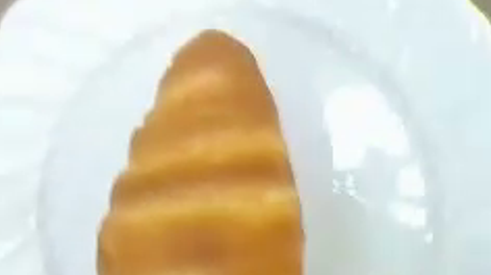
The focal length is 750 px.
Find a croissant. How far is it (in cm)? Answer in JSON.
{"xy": [200, 246], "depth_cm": 22.2}
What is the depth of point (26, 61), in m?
0.262
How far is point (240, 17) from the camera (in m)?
0.261
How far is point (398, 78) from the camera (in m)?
0.258
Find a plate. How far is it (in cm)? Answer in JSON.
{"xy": [467, 113], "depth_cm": 25.4}
